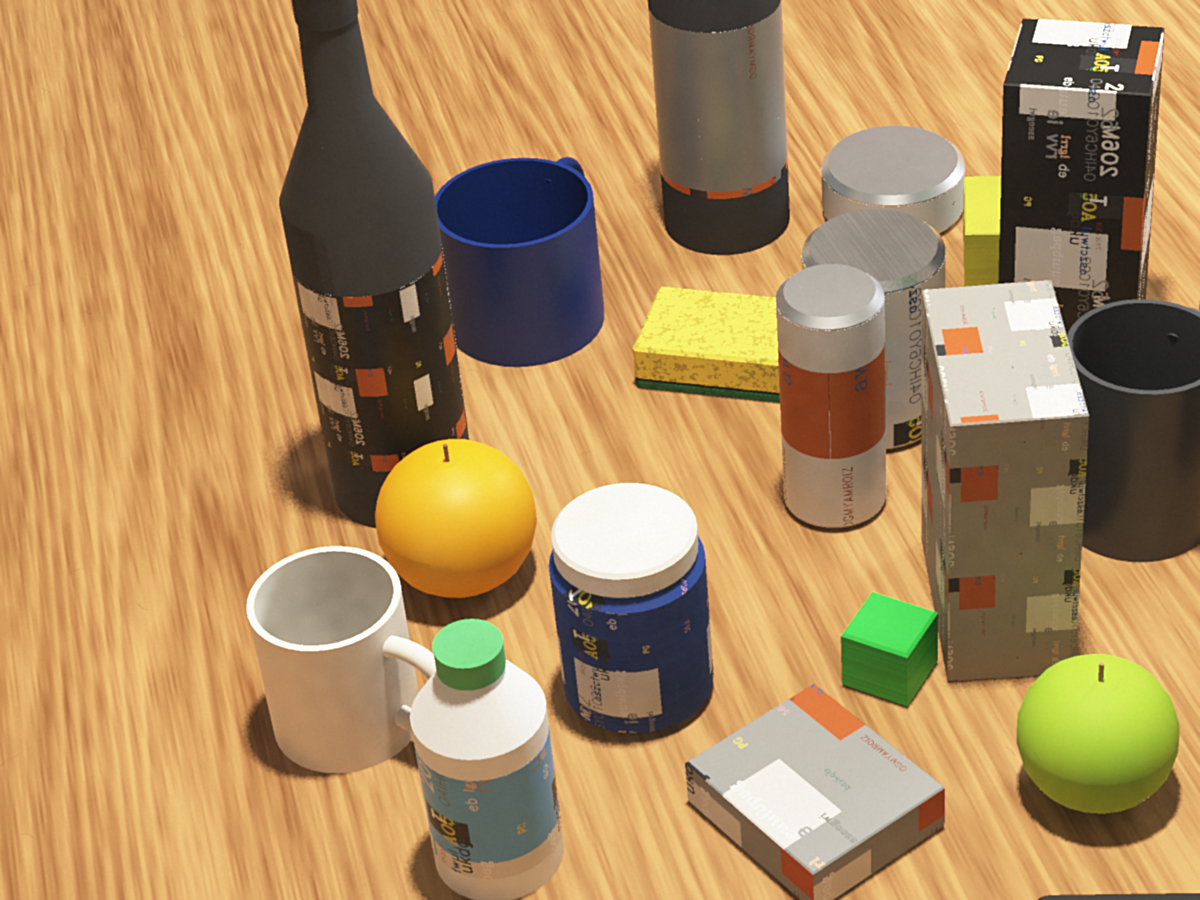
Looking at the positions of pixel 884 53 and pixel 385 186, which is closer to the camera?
pixel 385 186

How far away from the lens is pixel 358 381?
4.137ft

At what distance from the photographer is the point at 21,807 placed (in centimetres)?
118.5

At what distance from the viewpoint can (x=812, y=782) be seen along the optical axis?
3.682 ft

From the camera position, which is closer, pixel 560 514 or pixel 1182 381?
pixel 560 514

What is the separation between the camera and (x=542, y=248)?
1377mm

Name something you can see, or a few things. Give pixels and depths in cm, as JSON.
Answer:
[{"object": "can", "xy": [895, 175], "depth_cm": 148.3}, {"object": "mug", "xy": [344, 681], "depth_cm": 115.0}]

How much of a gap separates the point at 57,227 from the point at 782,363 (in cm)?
55.2

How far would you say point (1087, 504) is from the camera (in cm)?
125.0

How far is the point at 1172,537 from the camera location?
49.13 inches

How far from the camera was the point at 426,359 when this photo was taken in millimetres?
1264

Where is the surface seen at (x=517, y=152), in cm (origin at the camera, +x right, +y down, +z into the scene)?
(-5.2, -18.9, 160.2)

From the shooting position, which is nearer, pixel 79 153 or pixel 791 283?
pixel 791 283

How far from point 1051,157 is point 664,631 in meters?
0.341

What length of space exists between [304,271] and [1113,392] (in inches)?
15.54

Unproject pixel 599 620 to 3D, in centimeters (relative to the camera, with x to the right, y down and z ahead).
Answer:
(0.0, 7.7, 114.1)

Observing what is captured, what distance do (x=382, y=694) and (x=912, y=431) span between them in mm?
337

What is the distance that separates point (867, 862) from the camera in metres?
1.104
